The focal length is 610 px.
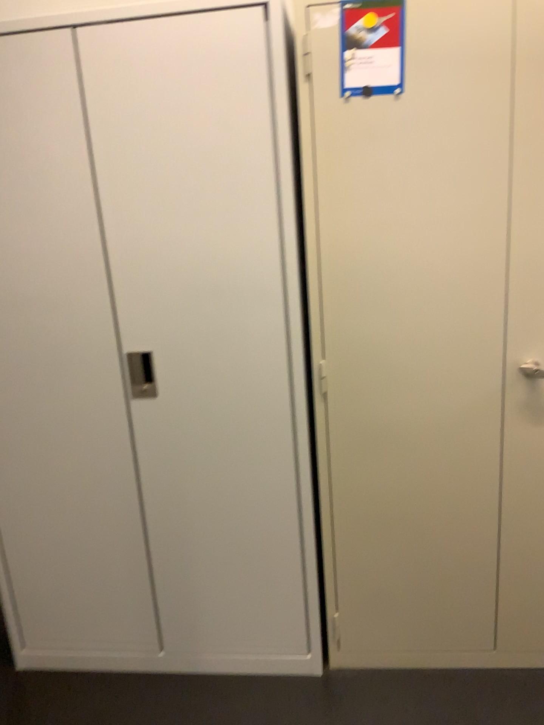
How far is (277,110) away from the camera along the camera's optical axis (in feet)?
4.78

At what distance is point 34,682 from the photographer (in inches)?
74.4

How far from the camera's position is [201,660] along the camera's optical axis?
6.16ft

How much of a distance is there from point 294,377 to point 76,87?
3.05ft

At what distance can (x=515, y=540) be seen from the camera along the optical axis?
1.74 m

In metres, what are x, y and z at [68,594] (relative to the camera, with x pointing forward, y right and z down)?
(1.90, -0.63, 0.75)

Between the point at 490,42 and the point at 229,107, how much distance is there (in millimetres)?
622

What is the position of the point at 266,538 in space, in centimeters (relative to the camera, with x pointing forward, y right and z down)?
(177, -1, 54)

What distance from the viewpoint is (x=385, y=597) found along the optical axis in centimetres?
181

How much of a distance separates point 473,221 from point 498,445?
2.01 ft

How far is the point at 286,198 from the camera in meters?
1.51

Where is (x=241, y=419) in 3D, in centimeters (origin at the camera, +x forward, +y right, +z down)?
(167, -8, 18)

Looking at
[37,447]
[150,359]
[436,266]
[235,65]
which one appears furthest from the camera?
[37,447]

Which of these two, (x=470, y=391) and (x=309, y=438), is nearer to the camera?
(x=470, y=391)

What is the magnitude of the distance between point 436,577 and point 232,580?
60 centimetres

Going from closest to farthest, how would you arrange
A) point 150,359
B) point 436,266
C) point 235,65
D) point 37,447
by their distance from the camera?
point 235,65
point 436,266
point 150,359
point 37,447

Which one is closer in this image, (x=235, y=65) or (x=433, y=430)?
(x=235, y=65)

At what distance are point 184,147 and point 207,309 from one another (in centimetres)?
40

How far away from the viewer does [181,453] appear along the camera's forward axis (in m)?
1.72

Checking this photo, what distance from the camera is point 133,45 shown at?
146cm

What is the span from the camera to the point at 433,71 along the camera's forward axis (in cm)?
142

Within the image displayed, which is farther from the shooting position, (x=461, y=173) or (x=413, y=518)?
(x=413, y=518)

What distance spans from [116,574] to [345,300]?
1094 millimetres
